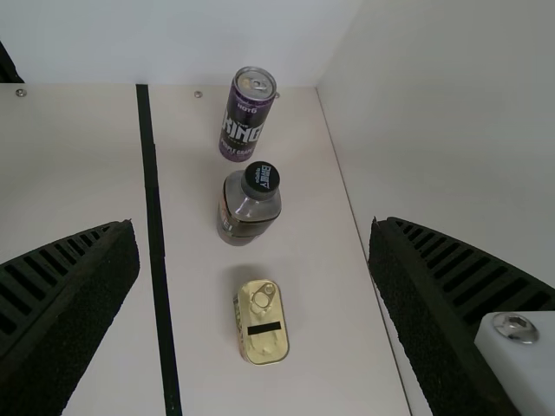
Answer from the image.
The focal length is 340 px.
To grasp the can at [253, 84], the gripper must open about 54 millimetres.
